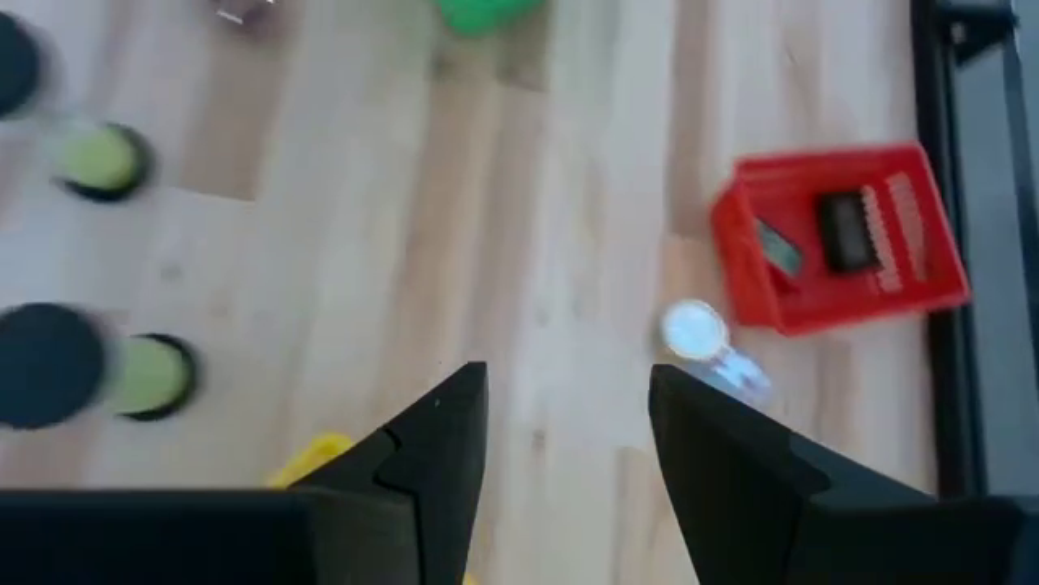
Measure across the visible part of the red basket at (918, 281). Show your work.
Real size ≈ 15.3 cm
Edge pixels: (721, 256), (944, 215)
Size in pixels = √((944 − 721)² + (256 − 215)²) = 227 px
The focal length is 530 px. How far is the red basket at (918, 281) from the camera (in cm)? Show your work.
Distance from the camera = focal length × real size / size in pixels = 530 × 15.3 / 227 = 35.7 cm
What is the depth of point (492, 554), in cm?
30.5
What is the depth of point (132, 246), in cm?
29.3
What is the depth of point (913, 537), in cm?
4.4
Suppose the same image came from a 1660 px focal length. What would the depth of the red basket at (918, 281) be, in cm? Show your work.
Distance from the camera = focal length × real size / size in pixels = 1660 × 15.3 / 227 = 111.9 cm
